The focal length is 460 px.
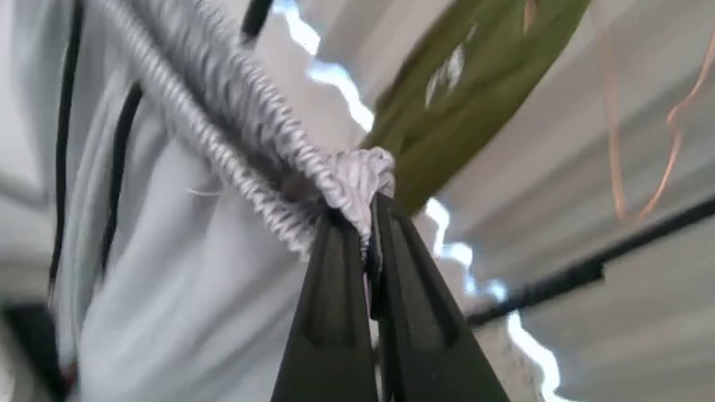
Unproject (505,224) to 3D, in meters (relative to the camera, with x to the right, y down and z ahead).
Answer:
(0.452, 0.073, 1.429)

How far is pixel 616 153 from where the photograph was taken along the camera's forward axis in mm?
1165

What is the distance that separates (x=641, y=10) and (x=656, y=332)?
81.2cm

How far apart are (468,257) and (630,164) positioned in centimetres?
57.3

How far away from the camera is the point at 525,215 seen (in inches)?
54.35

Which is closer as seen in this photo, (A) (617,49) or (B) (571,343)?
(A) (617,49)

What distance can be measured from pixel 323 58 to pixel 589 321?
1.244 m

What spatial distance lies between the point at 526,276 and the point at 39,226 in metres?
1.353

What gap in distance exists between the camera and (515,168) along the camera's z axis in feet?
4.468

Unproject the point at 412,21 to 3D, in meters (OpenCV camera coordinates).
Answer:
(0.168, -0.558, 1.439)

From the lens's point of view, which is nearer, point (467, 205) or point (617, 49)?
point (617, 49)

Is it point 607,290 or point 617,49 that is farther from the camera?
point 607,290

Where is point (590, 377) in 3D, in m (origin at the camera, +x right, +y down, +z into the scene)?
(0.707, 0.537, 1.398)

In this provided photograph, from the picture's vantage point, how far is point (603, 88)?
114.0cm

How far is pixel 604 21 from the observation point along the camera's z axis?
109.5 centimetres

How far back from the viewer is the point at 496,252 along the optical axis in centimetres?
148.2

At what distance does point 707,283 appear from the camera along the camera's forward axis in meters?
1.121

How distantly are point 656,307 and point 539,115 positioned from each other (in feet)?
1.931

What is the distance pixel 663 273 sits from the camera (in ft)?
3.875

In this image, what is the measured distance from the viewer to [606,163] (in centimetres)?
118.8

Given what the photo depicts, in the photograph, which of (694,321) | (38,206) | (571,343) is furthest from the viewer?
(571,343)

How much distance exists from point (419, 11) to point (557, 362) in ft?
3.904

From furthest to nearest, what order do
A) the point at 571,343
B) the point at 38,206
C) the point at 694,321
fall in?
the point at 571,343
the point at 694,321
the point at 38,206
